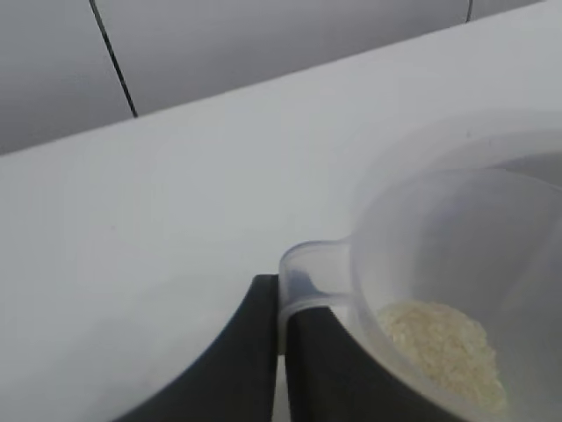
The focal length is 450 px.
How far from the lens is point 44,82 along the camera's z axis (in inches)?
15.68

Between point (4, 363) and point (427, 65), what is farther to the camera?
point (427, 65)

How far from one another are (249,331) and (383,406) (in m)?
0.033

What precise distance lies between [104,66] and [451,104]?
0.298 m

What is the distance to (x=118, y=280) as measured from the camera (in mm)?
266

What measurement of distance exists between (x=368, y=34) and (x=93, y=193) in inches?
12.53

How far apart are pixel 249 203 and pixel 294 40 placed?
225mm

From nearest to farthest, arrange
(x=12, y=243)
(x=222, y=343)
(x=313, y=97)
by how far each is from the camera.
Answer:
(x=222, y=343) → (x=12, y=243) → (x=313, y=97)

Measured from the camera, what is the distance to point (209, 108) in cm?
39.2

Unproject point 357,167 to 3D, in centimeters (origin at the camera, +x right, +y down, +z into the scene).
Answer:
(4.9, -2.2, 31.2)

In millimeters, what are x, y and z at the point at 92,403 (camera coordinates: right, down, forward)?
(-91, 96, 215)

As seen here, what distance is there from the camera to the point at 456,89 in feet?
1.209

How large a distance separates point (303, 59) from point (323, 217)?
0.245 meters

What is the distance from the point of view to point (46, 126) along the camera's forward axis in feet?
1.388

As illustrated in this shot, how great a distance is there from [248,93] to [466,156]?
19.4 cm

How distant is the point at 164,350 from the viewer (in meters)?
0.230

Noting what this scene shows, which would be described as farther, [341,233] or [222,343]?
[341,233]

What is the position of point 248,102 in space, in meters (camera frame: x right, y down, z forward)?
(-0.033, -0.084, 0.392)

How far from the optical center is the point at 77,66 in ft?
1.309

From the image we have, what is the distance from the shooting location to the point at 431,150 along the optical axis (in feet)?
1.033

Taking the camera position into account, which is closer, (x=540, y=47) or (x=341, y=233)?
(x=341, y=233)

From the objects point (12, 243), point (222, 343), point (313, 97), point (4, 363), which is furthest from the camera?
point (313, 97)

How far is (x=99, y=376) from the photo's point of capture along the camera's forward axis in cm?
22.4
